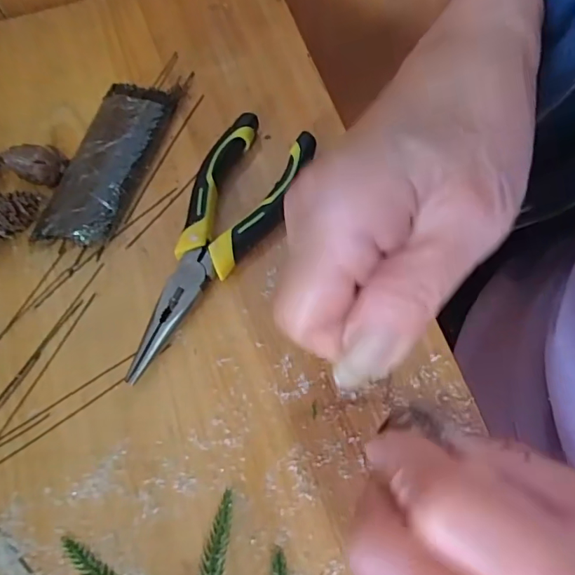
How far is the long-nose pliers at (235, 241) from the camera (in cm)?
25.2
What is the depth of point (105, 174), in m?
0.266
